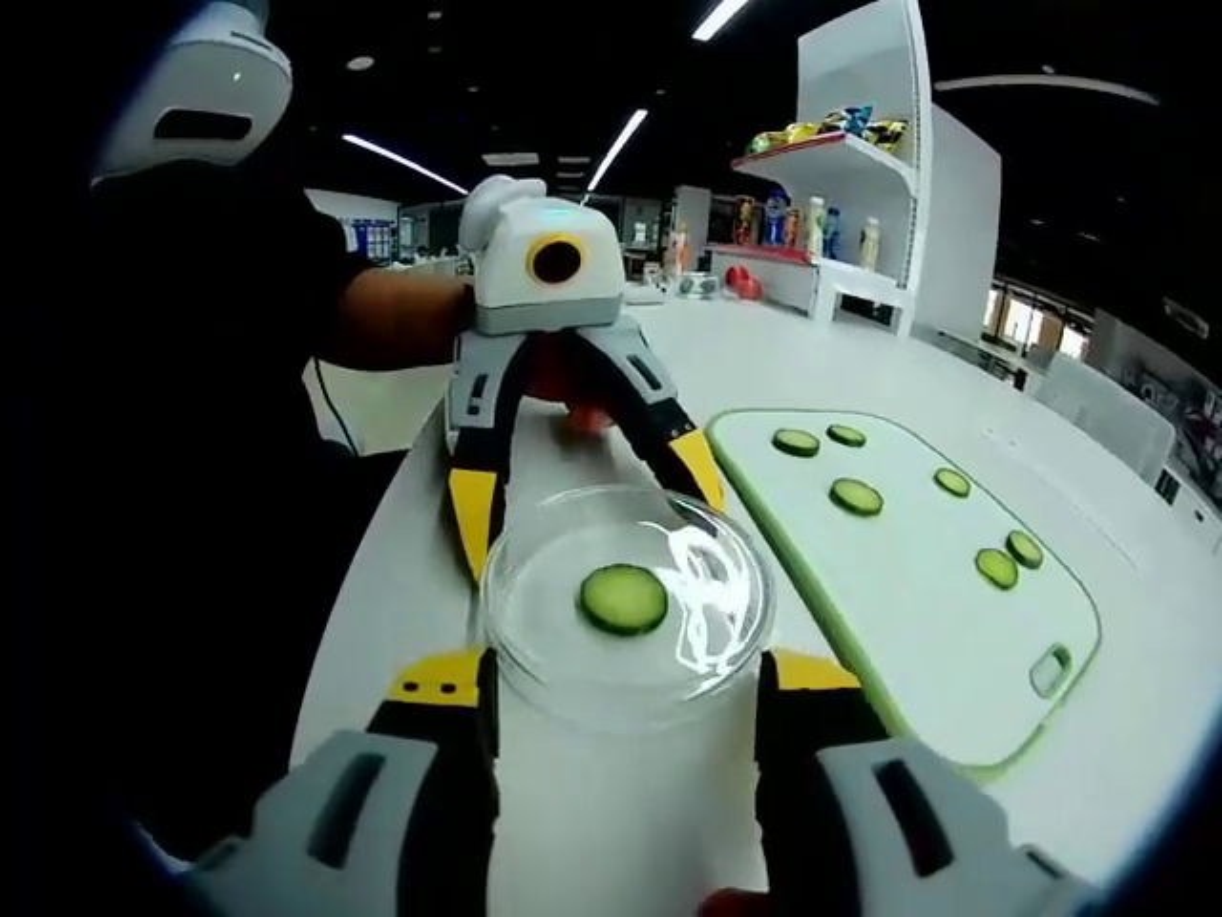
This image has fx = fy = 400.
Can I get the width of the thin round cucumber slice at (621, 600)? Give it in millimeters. 32mm
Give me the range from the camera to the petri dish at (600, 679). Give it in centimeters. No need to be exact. 12cm
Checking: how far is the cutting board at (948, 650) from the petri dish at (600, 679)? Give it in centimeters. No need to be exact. 14cm
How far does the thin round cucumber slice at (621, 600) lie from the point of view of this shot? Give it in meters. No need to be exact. 0.14m
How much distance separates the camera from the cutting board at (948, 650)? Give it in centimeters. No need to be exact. 11cm
